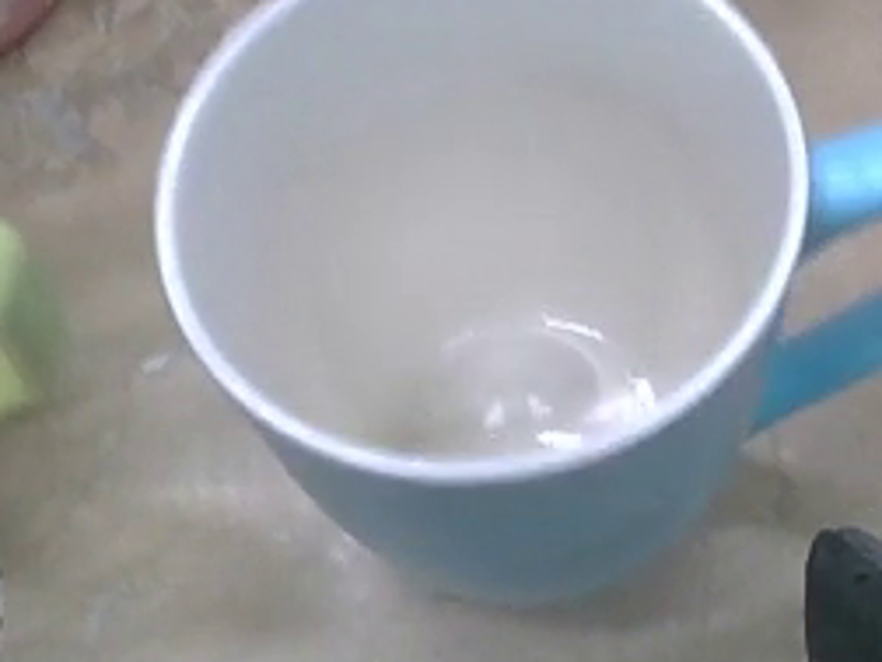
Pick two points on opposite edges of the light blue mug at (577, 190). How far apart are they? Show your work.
True size ~ 8.0 cm
Edge pixels: (260, 427), (765, 50)
Apparent size = sqrt((765 - 260)**2 + (427 - 50)**2) = 630 px
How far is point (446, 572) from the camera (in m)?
0.20
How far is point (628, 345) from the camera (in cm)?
27.0
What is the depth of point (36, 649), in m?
0.26
